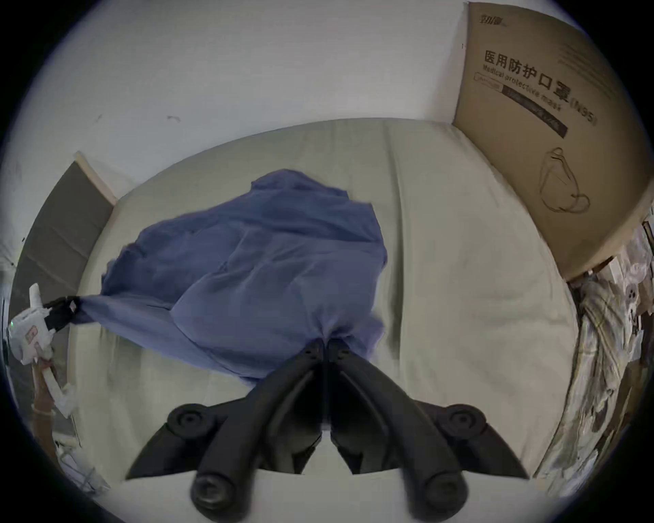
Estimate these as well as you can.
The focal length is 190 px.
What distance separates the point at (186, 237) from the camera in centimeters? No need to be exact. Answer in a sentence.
Its depth is about 27 cm.
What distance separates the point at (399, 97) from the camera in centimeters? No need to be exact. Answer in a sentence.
Its depth is about 41 cm.
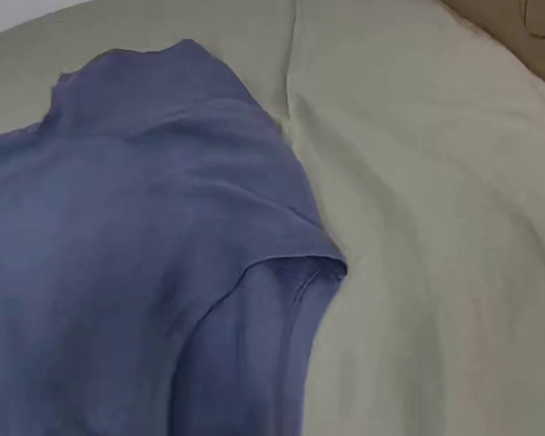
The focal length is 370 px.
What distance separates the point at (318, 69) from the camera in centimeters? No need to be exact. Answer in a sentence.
Its depth is about 35 cm.
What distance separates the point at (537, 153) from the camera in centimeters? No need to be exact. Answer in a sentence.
Its depth is about 29 cm.
